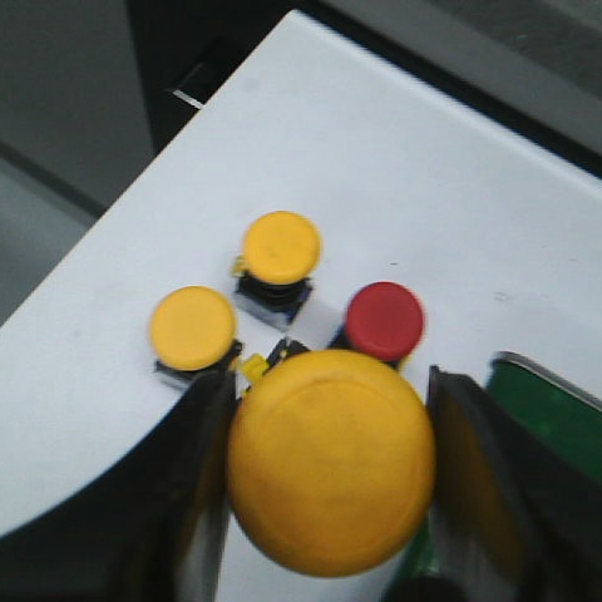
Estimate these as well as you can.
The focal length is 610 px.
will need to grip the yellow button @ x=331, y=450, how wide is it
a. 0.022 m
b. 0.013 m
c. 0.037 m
c
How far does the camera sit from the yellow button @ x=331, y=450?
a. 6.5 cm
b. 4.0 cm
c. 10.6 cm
c
